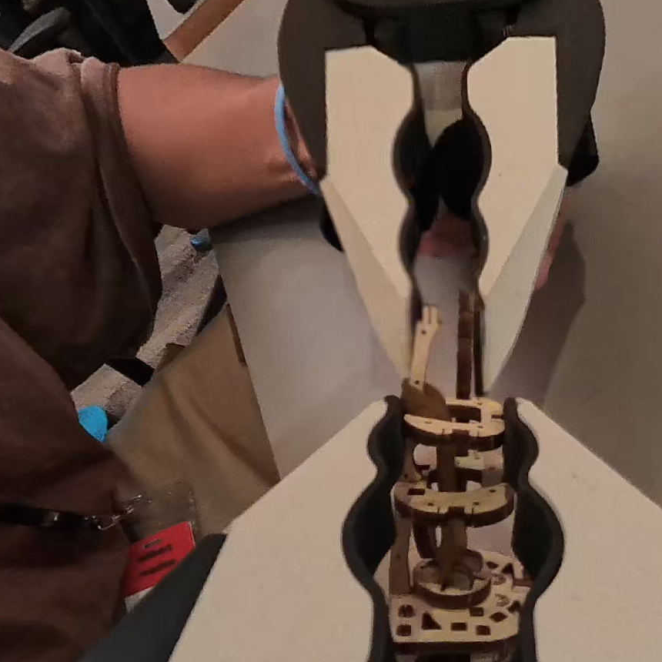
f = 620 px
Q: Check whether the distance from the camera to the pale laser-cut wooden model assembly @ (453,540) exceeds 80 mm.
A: yes
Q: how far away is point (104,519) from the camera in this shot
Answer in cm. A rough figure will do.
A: Somewhere near 39 cm.
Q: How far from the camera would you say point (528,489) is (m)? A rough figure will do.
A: Maybe 0.10 m.
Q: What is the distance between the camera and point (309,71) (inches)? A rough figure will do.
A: It's roughly 8 in from the lens.
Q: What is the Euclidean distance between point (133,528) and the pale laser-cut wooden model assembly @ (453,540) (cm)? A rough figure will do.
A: Around 33 cm.
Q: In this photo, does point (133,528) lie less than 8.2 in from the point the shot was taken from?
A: no
